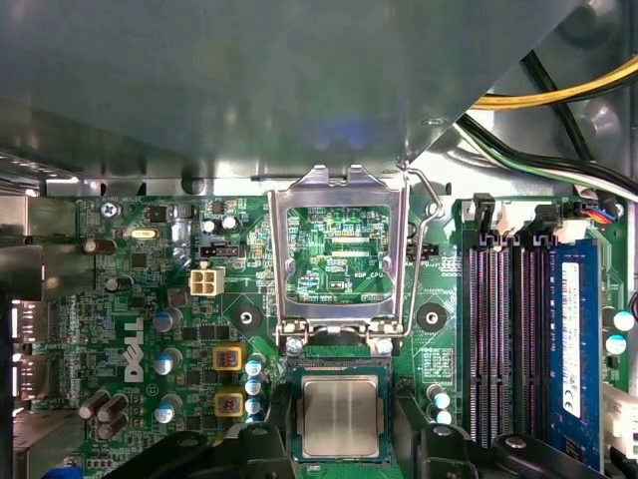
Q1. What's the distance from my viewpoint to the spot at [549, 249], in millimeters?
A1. That's 150 mm.

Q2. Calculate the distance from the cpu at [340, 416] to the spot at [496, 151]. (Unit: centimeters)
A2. I'd say 12 cm.

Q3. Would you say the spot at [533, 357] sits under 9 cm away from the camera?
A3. No.

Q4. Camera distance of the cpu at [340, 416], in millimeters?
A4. I'd estimate 152 mm.

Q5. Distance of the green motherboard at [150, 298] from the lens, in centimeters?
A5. Depth: 16 cm.

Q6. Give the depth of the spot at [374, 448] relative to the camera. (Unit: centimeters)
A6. Close to 15 cm.

